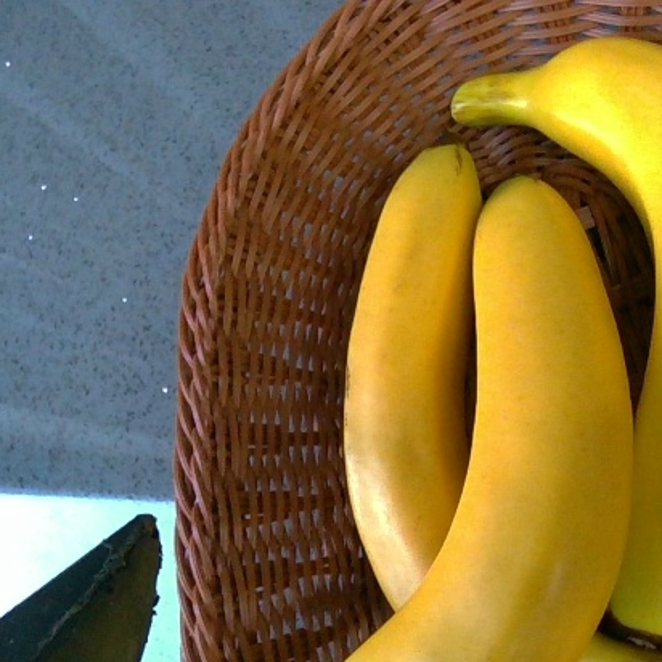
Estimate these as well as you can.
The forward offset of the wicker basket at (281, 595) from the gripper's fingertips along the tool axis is 0.075 m.
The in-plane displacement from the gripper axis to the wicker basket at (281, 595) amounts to 0.039 m left and 0.096 m down.
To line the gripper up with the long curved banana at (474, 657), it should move 0.015 m right and 0.053 m down.
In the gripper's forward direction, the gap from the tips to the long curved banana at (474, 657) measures 0.019 m.
